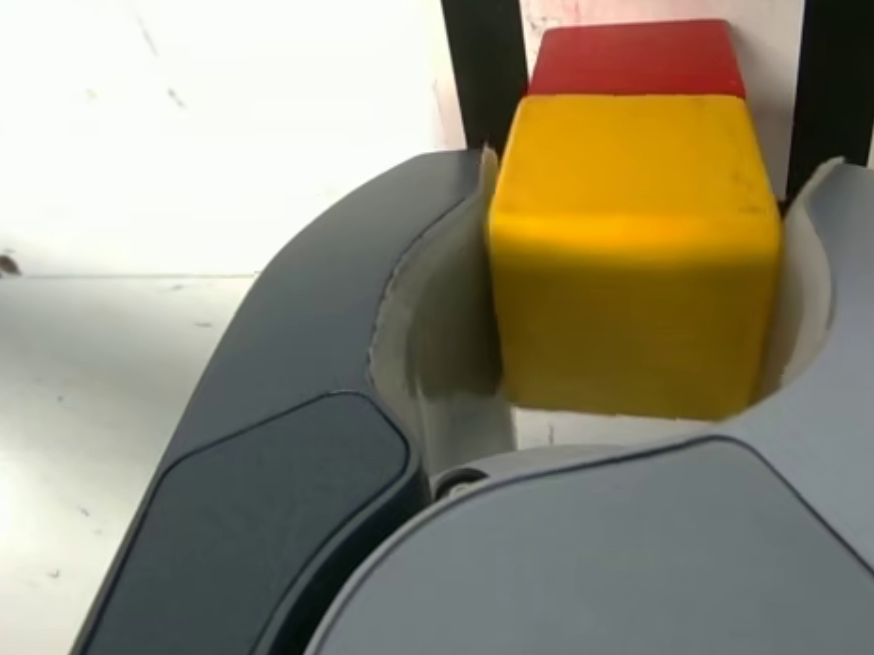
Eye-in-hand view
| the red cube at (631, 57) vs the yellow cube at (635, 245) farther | red cube |
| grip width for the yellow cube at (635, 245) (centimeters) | 3.9 |
